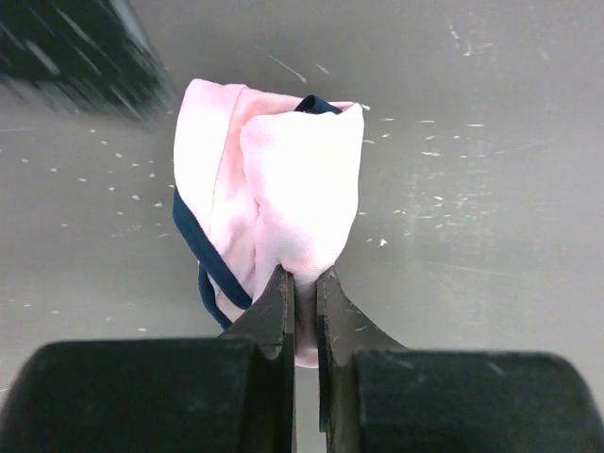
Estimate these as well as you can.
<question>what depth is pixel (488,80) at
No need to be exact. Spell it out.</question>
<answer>fourteen centimetres</answer>
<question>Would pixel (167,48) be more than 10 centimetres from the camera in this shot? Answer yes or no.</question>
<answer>yes</answer>
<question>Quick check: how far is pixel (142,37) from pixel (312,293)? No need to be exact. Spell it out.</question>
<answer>thirteen centimetres</answer>
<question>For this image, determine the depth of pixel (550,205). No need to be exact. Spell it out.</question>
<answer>fifteen centimetres</answer>
